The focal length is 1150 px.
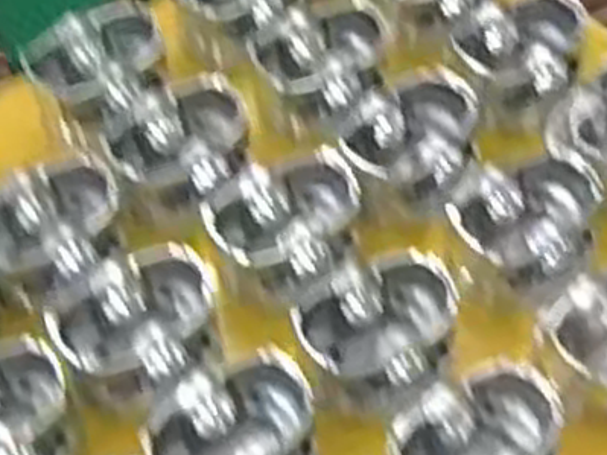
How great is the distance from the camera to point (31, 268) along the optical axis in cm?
61.8

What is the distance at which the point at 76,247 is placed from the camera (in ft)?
2.015

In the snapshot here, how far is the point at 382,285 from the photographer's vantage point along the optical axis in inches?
23.03

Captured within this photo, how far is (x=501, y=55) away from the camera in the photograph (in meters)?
0.698

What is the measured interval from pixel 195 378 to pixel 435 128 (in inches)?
7.90

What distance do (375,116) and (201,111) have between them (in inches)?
4.03

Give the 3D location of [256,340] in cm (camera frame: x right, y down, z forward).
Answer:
(-2.6, 6.2, 62.6)

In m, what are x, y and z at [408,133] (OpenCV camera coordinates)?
(0.061, -0.054, 0.664)

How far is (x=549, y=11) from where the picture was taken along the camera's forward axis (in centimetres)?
69.0

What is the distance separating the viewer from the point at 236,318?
62.6 centimetres

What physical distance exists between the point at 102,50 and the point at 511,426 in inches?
13.09

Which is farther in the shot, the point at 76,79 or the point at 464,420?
the point at 76,79

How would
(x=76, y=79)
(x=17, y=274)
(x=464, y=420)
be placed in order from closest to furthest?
(x=464, y=420) < (x=17, y=274) < (x=76, y=79)

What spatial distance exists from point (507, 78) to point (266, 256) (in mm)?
182

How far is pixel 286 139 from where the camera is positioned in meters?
0.696

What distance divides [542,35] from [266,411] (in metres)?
0.291

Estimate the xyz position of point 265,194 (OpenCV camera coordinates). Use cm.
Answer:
(-2.0, -1.8, 62.3)

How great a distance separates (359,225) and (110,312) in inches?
5.86

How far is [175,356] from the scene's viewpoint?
57.4cm

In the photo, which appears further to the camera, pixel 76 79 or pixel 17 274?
pixel 76 79

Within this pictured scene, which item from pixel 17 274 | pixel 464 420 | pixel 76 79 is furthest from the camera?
pixel 76 79

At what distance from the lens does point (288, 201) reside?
62.6 cm
